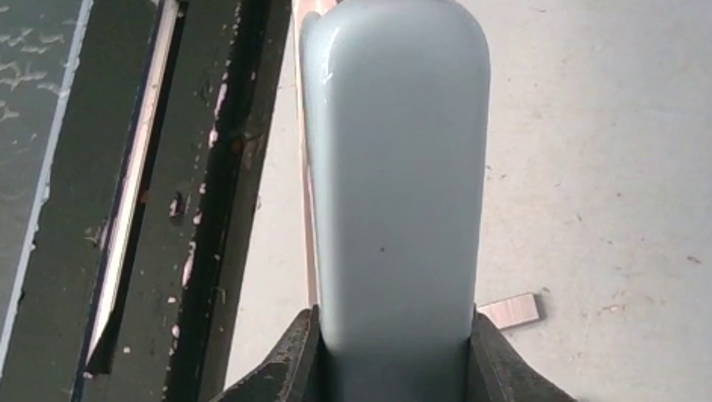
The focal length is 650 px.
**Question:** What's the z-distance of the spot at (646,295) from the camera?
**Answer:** The spot at (646,295) sits about 26.5 centimeters away.

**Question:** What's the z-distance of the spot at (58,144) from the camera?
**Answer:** The spot at (58,144) sits about 42.9 centimeters away.

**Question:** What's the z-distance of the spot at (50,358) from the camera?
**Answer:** The spot at (50,358) sits about 38.1 centimeters away.

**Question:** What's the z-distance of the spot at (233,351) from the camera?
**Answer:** The spot at (233,351) sits about 34.0 centimeters away.

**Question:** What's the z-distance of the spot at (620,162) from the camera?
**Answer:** The spot at (620,162) sits about 28.6 centimeters away.

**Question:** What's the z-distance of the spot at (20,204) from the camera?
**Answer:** The spot at (20,204) sits about 43.0 centimeters away.

